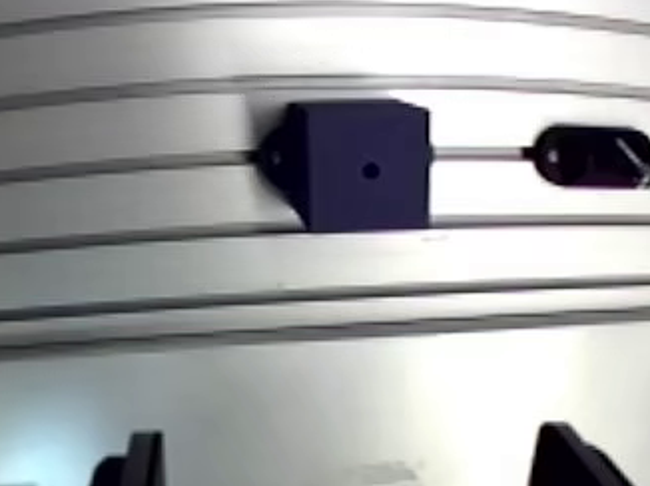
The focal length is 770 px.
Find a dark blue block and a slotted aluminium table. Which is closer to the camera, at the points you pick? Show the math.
Dark blue block: pixel (357, 164), depth ≈ 43.3 cm
Slotted aluminium table: pixel (274, 375), depth ≈ 55.1 cm
Compare the depths: 43.3 < 55.1
Closer: dark blue block
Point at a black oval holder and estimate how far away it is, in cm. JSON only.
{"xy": [599, 154], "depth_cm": 47.9}
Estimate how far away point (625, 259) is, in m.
0.536
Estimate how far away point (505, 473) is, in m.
0.595
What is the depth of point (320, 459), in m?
0.581
